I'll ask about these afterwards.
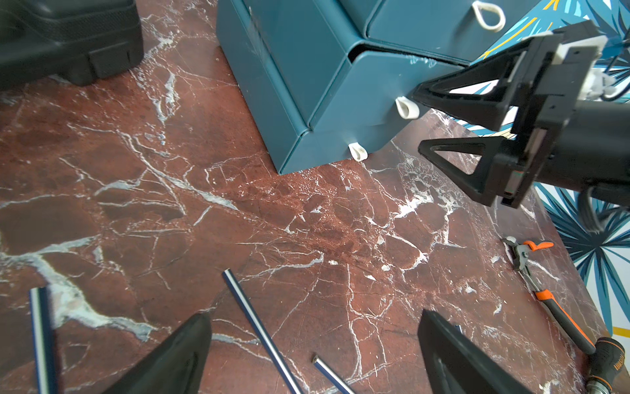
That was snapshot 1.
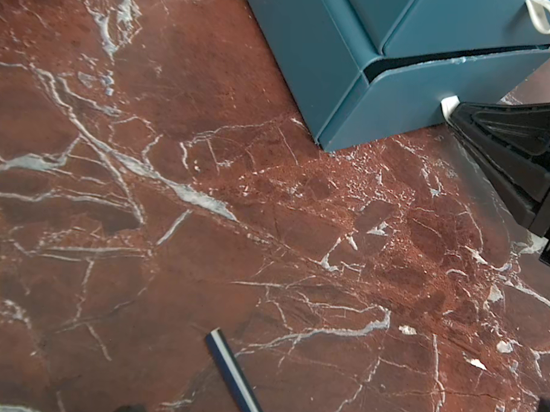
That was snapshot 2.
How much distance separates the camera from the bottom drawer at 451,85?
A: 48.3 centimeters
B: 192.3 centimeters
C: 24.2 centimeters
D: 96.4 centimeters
C
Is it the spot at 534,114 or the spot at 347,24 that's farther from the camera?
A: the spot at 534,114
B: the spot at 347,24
A
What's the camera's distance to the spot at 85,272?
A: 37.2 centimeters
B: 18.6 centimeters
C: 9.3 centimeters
B
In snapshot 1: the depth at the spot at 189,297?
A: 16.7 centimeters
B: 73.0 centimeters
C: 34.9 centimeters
A
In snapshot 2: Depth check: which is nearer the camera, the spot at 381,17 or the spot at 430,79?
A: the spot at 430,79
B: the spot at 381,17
B
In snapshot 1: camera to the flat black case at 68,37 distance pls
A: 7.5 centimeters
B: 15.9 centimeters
B
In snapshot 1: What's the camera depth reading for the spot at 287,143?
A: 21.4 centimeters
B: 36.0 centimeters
A
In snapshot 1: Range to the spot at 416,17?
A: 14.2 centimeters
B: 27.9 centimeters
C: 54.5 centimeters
A
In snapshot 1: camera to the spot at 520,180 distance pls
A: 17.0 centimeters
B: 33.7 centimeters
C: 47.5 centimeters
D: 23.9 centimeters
A
